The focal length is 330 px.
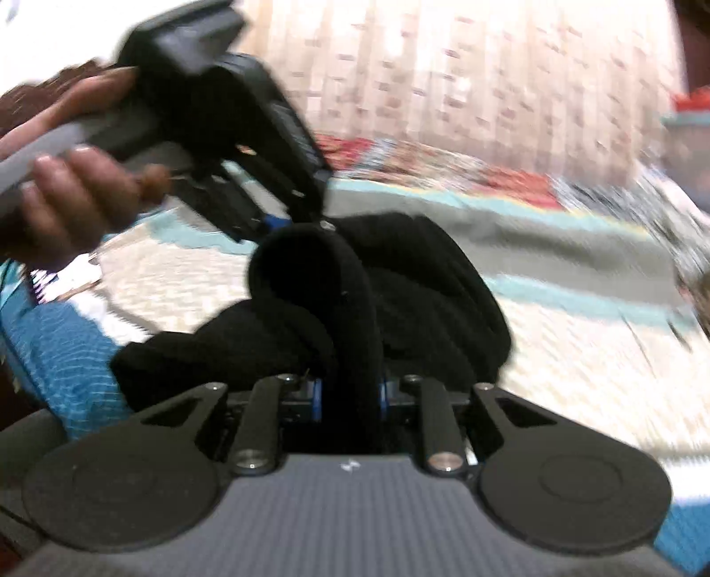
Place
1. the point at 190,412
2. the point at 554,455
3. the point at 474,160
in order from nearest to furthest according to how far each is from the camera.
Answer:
the point at 554,455, the point at 190,412, the point at 474,160

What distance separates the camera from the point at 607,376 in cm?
28.3

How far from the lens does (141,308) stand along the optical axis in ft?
1.423

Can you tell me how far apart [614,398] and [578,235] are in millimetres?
440

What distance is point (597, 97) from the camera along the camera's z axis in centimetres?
90.7

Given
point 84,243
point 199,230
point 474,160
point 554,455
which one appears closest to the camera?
point 554,455

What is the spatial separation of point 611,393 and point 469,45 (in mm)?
1351

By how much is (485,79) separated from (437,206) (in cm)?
83.7

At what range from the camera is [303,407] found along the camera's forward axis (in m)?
0.090

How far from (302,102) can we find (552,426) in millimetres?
1604

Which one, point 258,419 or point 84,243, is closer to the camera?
point 258,419

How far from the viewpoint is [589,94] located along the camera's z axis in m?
0.917

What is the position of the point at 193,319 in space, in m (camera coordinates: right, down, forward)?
(-0.207, 0.037, 0.415)

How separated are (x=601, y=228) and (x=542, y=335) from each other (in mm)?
412

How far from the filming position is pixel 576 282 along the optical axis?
51.2 cm

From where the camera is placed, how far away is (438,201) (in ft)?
2.308

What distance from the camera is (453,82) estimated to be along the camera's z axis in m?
1.118

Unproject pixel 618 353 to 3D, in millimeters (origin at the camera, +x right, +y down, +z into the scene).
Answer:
(337, 77, 317)

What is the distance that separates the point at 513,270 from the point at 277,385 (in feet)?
1.860

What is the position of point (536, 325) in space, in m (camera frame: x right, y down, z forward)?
(0.248, 0.044, 0.397)

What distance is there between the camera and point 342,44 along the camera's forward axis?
3.916 feet

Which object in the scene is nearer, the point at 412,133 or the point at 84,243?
the point at 84,243

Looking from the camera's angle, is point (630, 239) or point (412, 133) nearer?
point (630, 239)
